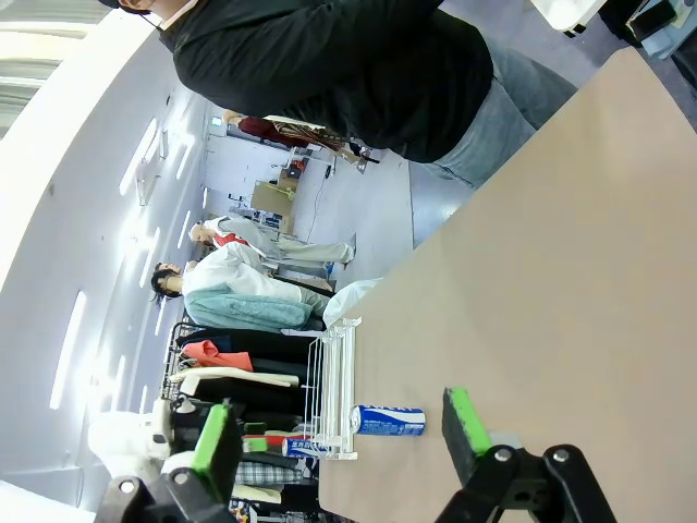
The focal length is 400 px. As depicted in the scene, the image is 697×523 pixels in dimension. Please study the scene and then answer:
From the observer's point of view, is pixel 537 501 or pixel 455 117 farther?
pixel 455 117

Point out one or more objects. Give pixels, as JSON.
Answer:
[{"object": "standing can", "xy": [390, 418]}, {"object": "dispenser", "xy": [332, 381]}]

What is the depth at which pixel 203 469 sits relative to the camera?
9.1 cm

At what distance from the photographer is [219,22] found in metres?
0.527

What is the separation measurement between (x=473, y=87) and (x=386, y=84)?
153mm

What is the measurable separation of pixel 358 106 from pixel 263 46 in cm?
18.4

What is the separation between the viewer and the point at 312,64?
1.749 feet

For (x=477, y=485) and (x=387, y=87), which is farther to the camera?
(x=387, y=87)

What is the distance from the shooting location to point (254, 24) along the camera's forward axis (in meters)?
0.529

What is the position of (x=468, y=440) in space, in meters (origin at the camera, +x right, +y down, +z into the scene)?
(0.036, 0.047, 0.102)

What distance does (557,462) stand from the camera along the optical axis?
8.2cm

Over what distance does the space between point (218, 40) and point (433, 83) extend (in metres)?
0.356

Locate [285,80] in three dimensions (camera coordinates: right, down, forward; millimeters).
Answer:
(-86, -294, 552)

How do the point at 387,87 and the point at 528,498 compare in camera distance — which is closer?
the point at 528,498

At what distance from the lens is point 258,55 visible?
52.8cm

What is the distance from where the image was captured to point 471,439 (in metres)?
0.102

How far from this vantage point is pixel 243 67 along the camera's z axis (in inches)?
21.29
